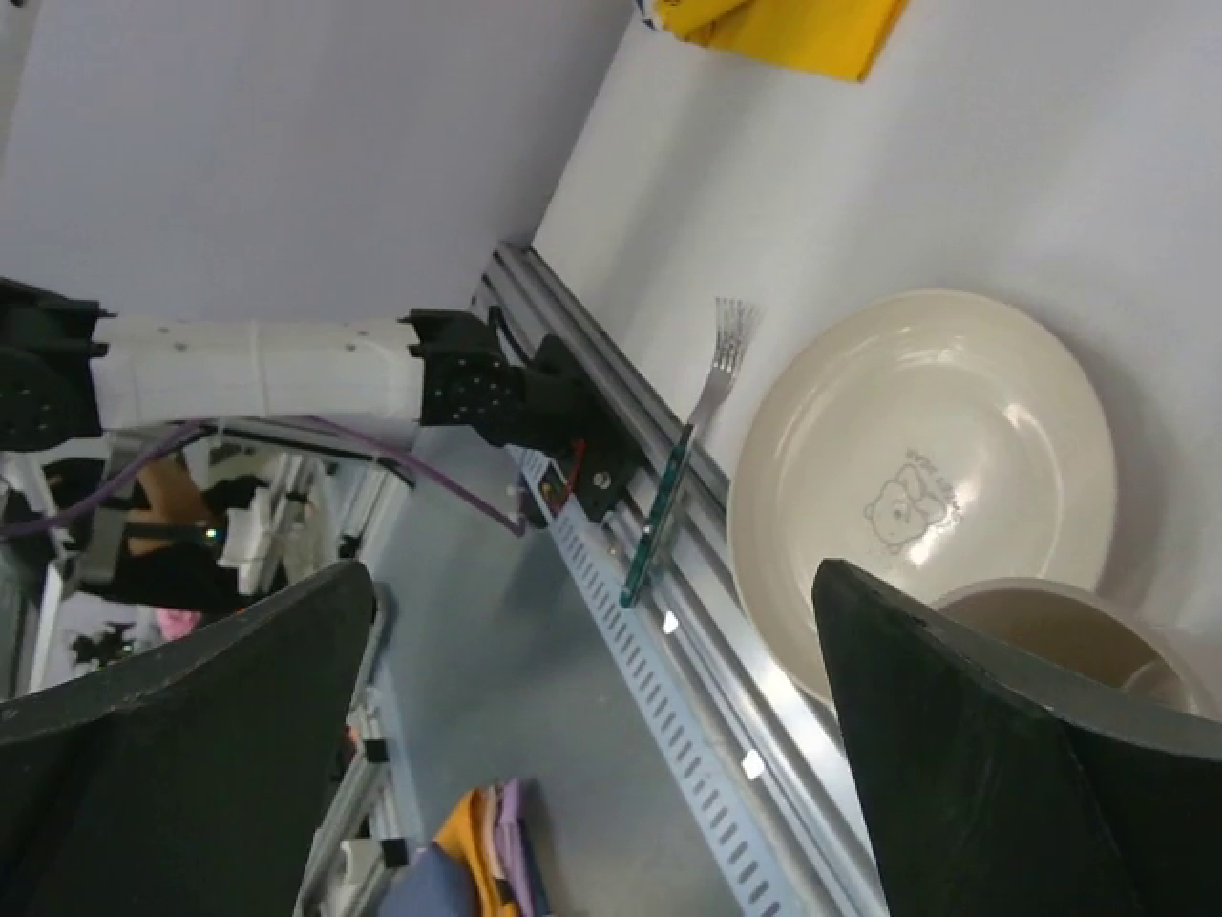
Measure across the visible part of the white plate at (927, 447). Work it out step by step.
Actual span ≈ 19.3 cm
Edges: (731, 555), (1094, 397)
Apparent span = √((1094 − 731)² + (555 − 397)²) = 396 px
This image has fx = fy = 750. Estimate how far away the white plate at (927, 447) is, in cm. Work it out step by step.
Depth = focal length × actual span / apparent span = 750 × 19.3 / 396 = 36.6 cm
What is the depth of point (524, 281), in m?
0.764
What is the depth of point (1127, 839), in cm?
6.1
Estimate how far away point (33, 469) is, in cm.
62.4
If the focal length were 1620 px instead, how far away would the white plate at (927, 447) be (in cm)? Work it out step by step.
Depth = focal length × actual span / apparent span = 1620 × 19.3 / 396 = 79.0 cm
